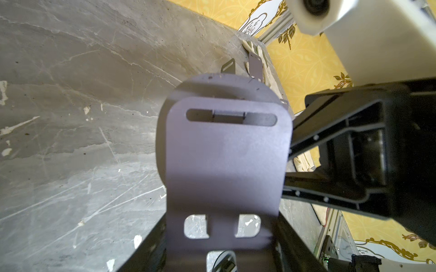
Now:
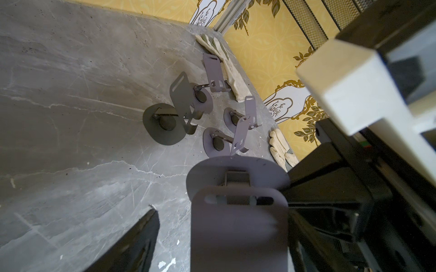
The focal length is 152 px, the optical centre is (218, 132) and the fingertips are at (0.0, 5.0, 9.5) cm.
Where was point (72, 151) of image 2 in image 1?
[139, 99]
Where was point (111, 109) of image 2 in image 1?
[169, 78]
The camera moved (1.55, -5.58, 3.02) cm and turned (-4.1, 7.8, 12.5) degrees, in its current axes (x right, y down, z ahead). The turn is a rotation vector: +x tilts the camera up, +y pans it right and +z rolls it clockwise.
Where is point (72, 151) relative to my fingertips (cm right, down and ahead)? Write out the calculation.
Match in image 1: (139, 99)
Lens distortion: small, but non-square pixels can throw off triangulation
Estimated depth ≈ 19.1 cm
Right of the camera = (x - centre x) × depth / focal length = (72 - 218) × 19.1 / 152 = -18.3 cm
Down from the camera = (y - centre y) × depth / focal length = (151 - 132) × 19.1 / 152 = 2.4 cm
Offset = (right, down, depth) - fingertips = (-18.3, 2.4, 19.1) - (0.0, 5.0, 9.5) = (-18.3, -2.6, 9.6) cm
Between the fingers? no
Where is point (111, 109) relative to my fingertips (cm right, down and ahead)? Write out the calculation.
Match in image 1: (169, 78)
Lens distortion: small, but non-square pixels can throw off triangulation
Estimated depth ≈ 24.1 cm
Right of the camera ≈ -17.1 cm
Down from the camera ≈ -3.4 cm
Offset = (right, down, depth) - fingertips = (-17.1, -3.4, 24.1) - (0.0, 5.0, 9.5) = (-17.1, -8.4, 14.6) cm
Between the fingers? no
